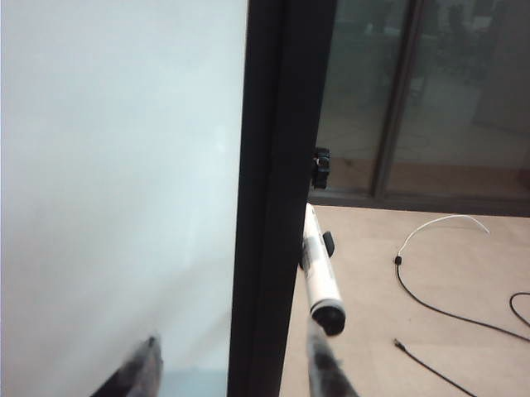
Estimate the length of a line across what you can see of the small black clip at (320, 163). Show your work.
Actual size ≈ 2.2 cm
Edge pixels: (319, 189), (322, 148)
Size in pixels = √((322 - 319)² + (189 - 148)²) = 41 px
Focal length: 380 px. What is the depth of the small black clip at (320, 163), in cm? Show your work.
Depth = focal length · actual size / size in pixels = 380 · 2.2 / 41 = 20.4 cm
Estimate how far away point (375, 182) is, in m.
1.96
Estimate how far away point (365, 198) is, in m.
2.00
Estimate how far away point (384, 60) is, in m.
1.69
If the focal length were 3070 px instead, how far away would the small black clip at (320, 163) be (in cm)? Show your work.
Depth = focal length · actual size / size in pixels = 3070 · 2.2 / 41 = 164.7 cm
